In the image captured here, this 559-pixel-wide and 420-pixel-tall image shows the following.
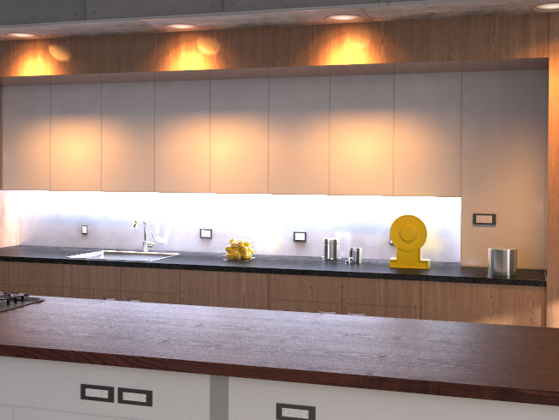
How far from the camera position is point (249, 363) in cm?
301

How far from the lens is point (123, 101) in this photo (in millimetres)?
6199

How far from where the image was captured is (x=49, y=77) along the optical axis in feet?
19.4

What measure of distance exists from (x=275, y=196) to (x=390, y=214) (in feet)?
3.09

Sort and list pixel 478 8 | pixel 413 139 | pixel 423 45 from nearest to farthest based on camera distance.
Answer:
pixel 478 8 → pixel 423 45 → pixel 413 139

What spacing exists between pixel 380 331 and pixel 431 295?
1.45 m

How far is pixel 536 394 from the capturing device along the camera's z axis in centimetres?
265

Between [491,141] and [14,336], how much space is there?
3.44 metres

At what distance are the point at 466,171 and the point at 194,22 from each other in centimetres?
217

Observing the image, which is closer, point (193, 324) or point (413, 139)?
point (193, 324)

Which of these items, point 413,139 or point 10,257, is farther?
point 10,257

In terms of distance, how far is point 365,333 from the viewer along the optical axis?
357 cm

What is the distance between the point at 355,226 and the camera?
5895 mm

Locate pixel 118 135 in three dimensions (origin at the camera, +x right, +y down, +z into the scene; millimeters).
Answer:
(-1320, -609, 6228)

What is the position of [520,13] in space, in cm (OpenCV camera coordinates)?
(151, -123, 467)

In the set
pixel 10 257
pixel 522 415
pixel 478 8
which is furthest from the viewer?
pixel 10 257

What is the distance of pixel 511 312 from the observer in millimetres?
4812

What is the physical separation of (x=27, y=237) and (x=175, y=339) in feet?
12.6

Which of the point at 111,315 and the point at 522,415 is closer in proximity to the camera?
the point at 522,415

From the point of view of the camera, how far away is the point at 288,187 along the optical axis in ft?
19.0

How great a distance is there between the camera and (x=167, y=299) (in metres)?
5.55

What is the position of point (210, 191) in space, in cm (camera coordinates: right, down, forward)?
(-55, -15, 600)

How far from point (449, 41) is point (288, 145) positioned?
151 centimetres
